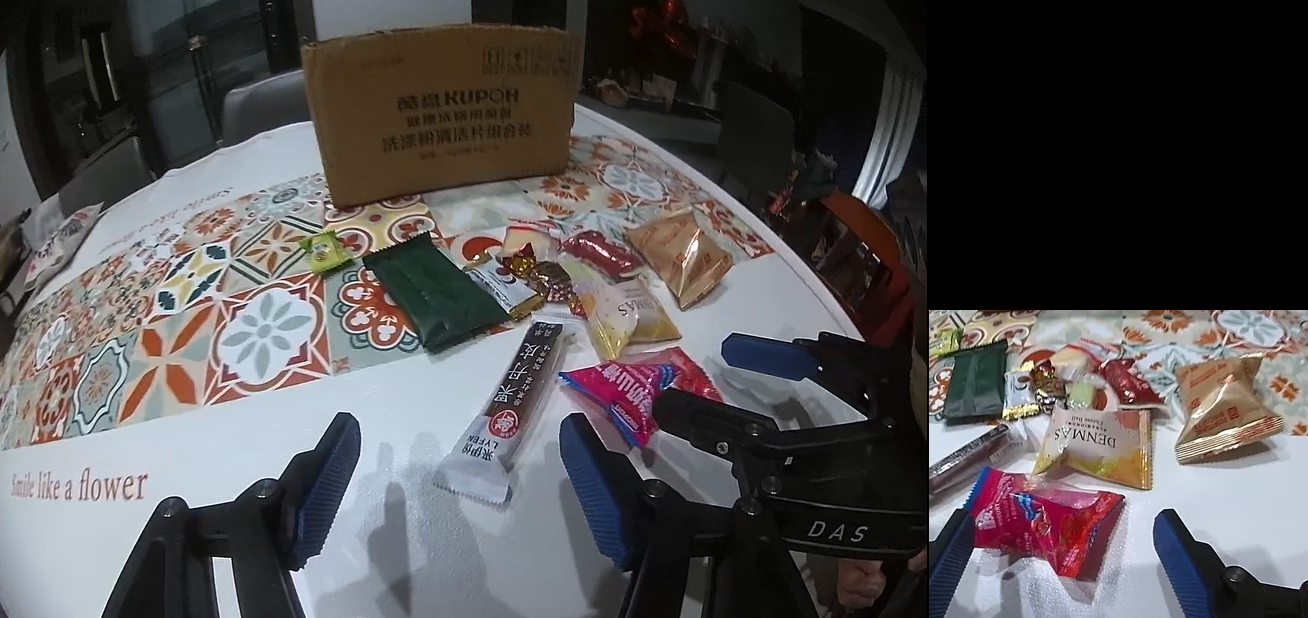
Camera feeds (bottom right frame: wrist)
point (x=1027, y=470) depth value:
17.7 cm
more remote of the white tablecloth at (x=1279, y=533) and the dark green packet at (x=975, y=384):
The dark green packet
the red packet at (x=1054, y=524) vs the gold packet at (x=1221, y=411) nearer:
The red packet
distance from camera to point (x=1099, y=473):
16.2 cm
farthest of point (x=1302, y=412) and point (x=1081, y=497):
Point (x=1302, y=412)
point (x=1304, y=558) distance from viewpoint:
14.0 cm
